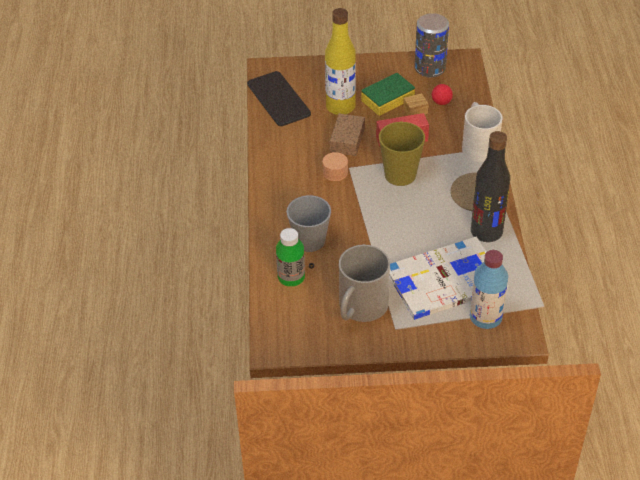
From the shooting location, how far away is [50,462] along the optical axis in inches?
108.00

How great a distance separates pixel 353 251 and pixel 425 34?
1.968ft

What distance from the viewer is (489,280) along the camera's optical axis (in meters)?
1.967

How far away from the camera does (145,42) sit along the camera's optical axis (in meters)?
3.800

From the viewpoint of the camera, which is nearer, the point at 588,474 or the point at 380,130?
the point at 380,130

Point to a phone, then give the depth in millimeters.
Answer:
(279, 98), 2462 millimeters

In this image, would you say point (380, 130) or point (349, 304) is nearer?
point (349, 304)

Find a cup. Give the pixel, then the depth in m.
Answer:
[310,220], 2.201 m

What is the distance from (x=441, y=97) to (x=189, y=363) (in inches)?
37.84

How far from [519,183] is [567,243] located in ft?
0.822

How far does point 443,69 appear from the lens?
98.71 inches

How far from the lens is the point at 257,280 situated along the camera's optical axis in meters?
2.136

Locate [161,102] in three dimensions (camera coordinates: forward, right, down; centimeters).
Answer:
(360.0, -47.6, -41.3)

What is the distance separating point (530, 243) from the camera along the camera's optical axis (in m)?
3.181

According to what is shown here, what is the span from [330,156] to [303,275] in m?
0.294

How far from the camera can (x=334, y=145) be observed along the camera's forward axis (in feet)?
7.688

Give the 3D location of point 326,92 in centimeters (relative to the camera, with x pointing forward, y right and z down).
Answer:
(242.0, 1.3, -29.8)

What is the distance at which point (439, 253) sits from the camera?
2152mm
